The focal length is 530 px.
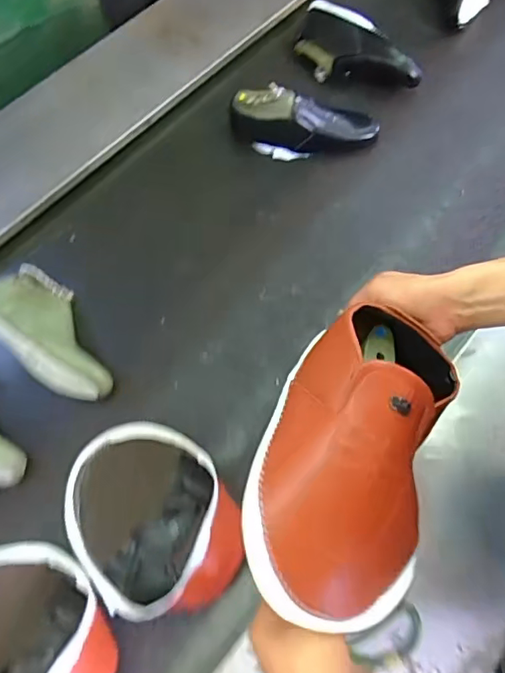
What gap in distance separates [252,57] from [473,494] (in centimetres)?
85.9

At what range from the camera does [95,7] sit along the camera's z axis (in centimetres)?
168.8

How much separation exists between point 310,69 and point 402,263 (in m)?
0.43

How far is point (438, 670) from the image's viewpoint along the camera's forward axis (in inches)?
23.96

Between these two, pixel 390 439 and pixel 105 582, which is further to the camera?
pixel 105 582

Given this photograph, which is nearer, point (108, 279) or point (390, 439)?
point (390, 439)

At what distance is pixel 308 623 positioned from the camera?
1.198 ft

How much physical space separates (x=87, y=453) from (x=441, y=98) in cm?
80.1

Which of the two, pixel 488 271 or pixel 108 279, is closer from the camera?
pixel 488 271

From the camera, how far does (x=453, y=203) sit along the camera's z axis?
0.84 m

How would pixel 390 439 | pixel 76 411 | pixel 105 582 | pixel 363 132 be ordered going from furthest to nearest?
pixel 363 132
pixel 76 411
pixel 105 582
pixel 390 439

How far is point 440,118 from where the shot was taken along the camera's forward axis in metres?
0.86

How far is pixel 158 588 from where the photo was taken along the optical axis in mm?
690

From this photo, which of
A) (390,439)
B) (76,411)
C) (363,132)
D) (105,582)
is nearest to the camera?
(390,439)

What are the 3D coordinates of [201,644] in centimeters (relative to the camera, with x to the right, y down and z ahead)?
(-5.8, 37.8, 70.5)

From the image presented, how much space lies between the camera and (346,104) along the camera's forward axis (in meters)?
0.92

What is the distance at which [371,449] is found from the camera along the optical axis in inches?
15.83

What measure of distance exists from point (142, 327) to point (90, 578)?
334mm

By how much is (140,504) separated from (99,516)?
0.184 ft

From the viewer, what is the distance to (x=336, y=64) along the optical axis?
0.92 meters

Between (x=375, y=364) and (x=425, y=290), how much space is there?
9.4 cm

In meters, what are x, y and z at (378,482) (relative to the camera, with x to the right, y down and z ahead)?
(0.099, 0.111, 0.408)

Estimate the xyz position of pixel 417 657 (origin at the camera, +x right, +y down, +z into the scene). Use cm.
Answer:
(19.3, 36.6, 62.3)
